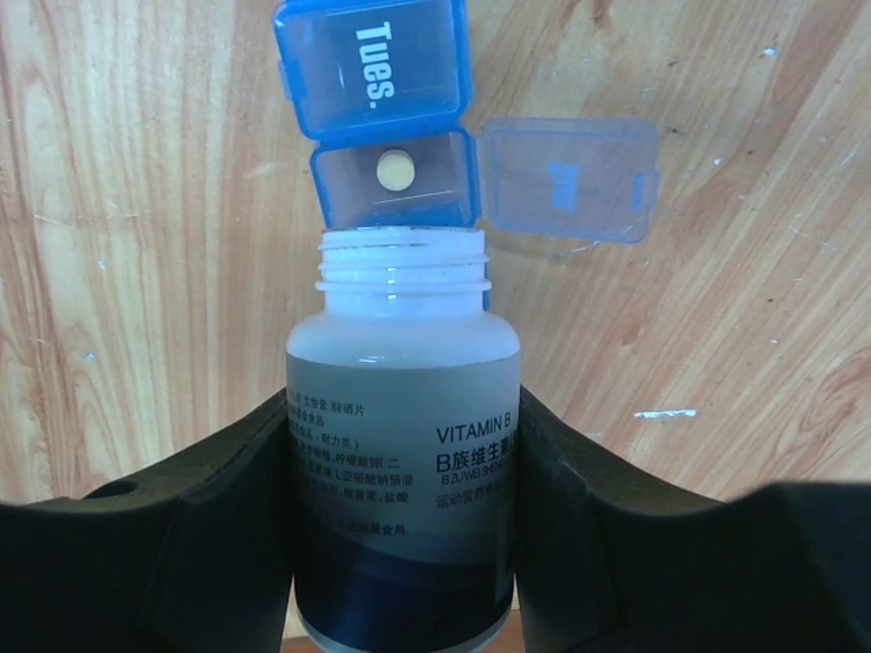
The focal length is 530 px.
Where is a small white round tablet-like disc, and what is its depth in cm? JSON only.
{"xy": [395, 163], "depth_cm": 13.1}
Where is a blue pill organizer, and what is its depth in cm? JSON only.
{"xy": [376, 71], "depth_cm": 11.3}
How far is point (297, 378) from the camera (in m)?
0.101
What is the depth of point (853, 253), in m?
0.177
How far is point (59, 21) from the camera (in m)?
0.122
